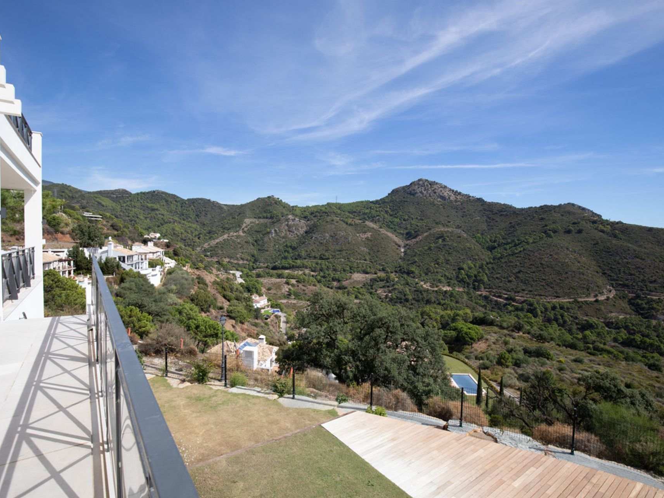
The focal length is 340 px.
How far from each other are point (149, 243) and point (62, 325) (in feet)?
142

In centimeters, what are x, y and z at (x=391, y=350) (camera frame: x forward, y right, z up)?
(1530, 270, -464)

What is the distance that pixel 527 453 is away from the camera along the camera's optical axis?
7037 mm

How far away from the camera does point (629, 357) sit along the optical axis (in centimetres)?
2845

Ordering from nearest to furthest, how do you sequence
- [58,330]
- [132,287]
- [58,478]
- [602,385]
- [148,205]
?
[58,478]
[58,330]
[602,385]
[132,287]
[148,205]

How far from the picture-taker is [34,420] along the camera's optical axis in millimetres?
2254

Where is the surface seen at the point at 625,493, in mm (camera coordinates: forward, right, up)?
(5766, 5077, -4221)

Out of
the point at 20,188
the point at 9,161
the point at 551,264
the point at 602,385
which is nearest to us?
the point at 9,161

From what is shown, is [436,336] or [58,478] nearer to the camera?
[58,478]

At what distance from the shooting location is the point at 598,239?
165ft

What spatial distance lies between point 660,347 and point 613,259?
64.8ft

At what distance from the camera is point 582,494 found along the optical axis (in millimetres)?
5696

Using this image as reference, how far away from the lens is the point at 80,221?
33415 mm

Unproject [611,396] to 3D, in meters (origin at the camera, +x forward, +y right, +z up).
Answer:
(14.97, 12.55, -6.63)

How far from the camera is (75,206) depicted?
44636mm

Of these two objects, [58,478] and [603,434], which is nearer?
[58,478]

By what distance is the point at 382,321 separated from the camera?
1638 cm

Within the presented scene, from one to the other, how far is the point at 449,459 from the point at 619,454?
15.8 ft

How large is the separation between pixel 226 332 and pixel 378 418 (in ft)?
51.6

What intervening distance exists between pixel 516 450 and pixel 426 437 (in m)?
1.88

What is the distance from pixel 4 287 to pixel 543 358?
3255 centimetres

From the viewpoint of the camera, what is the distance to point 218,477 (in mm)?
5216

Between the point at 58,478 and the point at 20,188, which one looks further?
the point at 20,188
